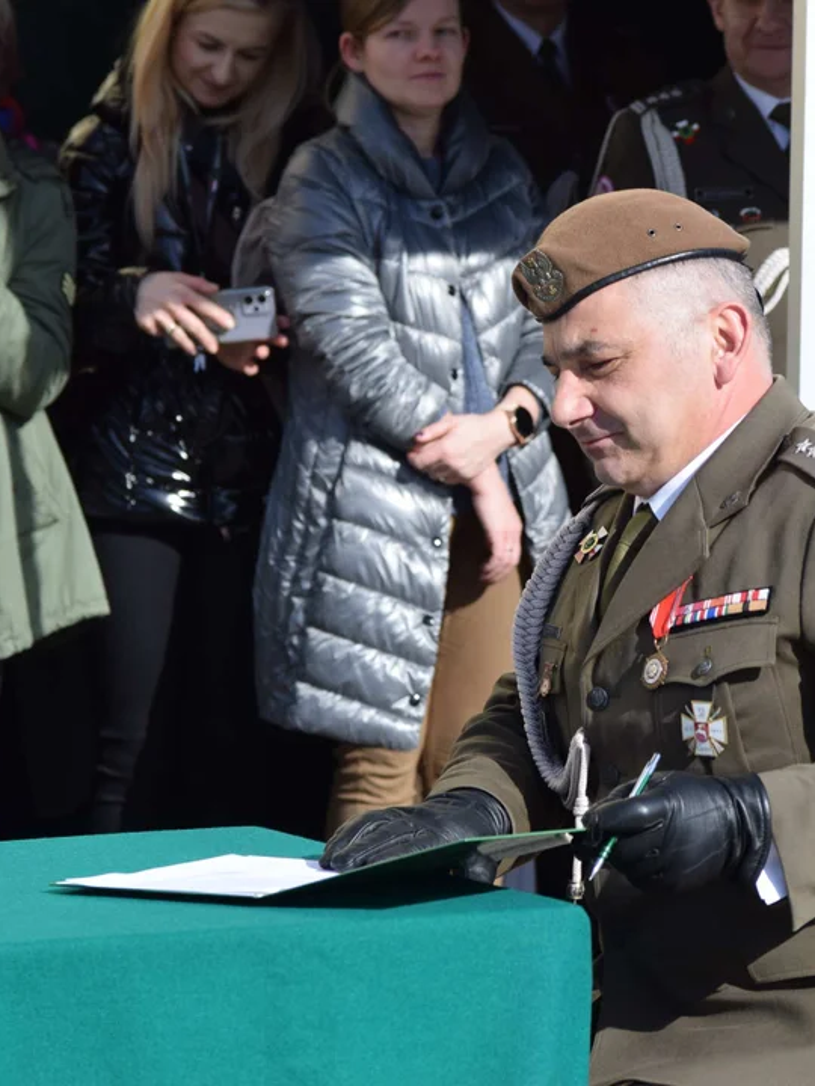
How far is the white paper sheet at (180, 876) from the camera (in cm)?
395.5
